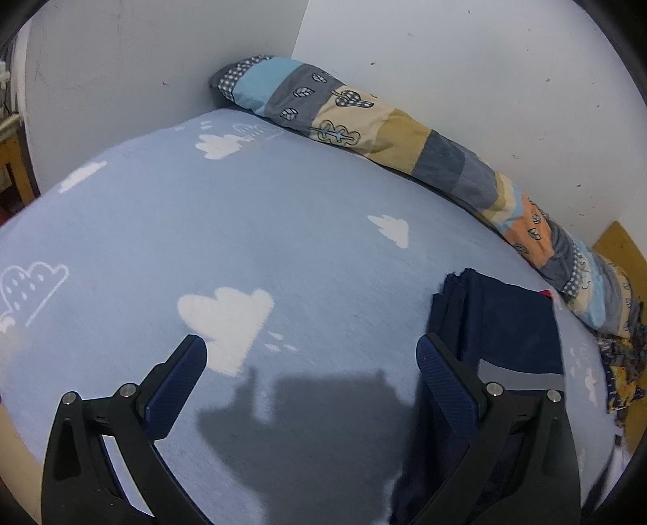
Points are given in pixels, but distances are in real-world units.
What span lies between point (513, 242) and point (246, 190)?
654mm

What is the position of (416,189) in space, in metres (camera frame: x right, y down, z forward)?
(0.248, -0.176, 0.528)

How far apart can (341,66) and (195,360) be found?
113.5cm

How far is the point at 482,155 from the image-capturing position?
80.2 centimetres

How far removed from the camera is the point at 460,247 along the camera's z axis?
1.360 feet

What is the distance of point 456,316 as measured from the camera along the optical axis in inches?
9.72

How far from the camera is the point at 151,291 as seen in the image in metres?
0.21

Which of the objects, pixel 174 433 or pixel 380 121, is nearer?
pixel 174 433

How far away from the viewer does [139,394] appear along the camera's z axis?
6.1cm

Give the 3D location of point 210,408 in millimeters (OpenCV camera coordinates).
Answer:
(-77, 112, 157)

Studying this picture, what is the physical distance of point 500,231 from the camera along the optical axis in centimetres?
50.6

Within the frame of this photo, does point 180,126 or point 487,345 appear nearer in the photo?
point 487,345

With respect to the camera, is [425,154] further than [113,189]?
Yes

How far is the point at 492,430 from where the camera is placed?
0.04 meters

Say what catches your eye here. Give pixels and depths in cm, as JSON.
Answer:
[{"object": "patchwork bolster", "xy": [404, 133], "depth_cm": 49.4}, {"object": "bed", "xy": [283, 226], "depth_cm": 31.5}]

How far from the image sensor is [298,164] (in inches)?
17.73

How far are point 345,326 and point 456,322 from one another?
0.430ft

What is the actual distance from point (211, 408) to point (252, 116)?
2.205 feet
